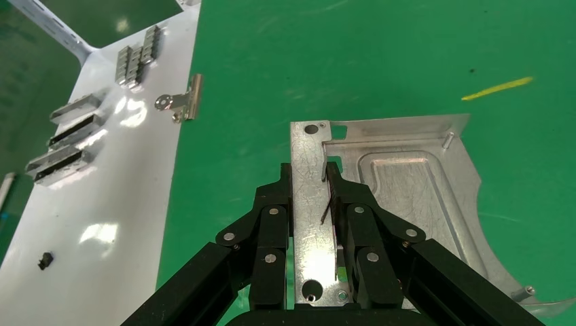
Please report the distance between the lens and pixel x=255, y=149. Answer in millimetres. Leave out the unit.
304
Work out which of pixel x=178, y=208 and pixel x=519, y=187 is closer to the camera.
pixel x=519, y=187
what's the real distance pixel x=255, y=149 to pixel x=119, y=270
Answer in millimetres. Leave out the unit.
299
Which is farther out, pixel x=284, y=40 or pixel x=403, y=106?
pixel x=284, y=40
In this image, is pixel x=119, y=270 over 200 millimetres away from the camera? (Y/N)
Y
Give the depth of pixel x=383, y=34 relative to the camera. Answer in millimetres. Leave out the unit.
314
